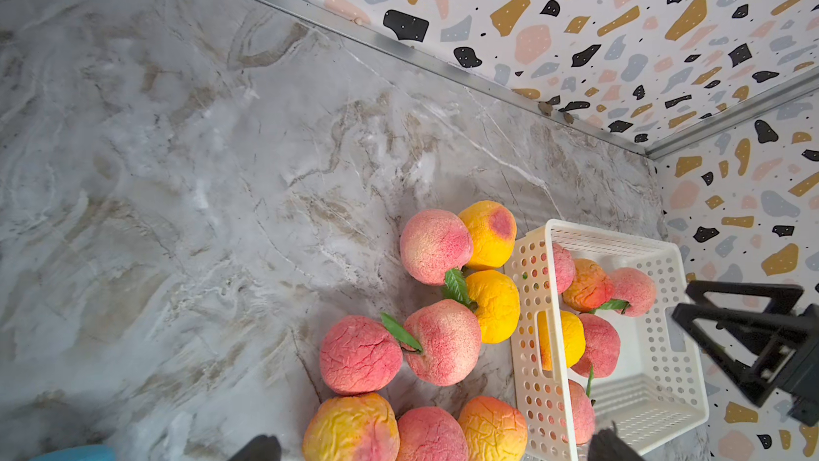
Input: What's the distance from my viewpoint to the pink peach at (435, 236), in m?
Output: 0.299 m
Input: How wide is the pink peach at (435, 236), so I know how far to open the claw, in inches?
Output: 2.7 in
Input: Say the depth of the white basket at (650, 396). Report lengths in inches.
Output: 22.3 in
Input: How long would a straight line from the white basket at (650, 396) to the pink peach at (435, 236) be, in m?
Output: 0.516 m
